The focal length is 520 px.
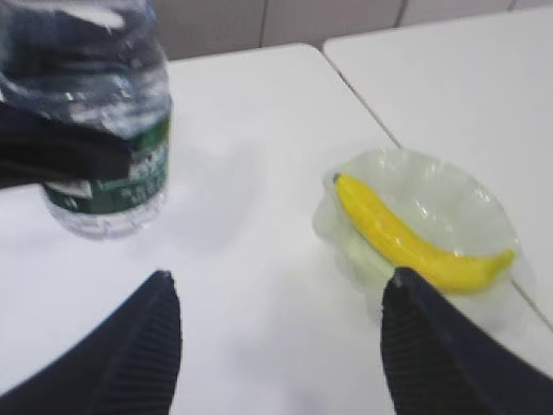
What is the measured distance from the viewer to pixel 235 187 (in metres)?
0.629

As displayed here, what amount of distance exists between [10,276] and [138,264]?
0.395 feet

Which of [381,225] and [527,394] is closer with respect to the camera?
[527,394]

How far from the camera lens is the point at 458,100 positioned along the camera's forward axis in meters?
0.795

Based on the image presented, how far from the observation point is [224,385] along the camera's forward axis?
0.477 metres

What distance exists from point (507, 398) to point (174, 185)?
57.4 cm

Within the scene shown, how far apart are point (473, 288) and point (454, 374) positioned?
1.565 feet

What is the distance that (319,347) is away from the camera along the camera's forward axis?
20.04 inches

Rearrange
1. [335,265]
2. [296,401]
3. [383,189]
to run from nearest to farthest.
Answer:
1. [296,401]
2. [335,265]
3. [383,189]

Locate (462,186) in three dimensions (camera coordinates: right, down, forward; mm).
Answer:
(217, -25, 609)

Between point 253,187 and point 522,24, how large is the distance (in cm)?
68.3

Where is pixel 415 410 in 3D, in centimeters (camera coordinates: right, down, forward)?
(2.6, 3.7, 9.9)

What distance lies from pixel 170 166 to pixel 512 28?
0.715 m

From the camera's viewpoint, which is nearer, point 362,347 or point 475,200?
point 362,347

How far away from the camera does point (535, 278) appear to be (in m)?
0.591

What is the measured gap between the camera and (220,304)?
0.527 metres

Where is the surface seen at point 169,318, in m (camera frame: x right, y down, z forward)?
(-0.021, 0.022, 0.107)

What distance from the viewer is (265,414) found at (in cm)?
46.5

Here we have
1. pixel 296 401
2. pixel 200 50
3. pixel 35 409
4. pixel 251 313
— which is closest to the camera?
pixel 35 409

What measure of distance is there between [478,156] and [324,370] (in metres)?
0.390

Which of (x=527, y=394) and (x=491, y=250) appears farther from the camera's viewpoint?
(x=491, y=250)

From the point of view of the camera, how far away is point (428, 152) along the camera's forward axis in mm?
712

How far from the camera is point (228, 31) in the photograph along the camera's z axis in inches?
58.33
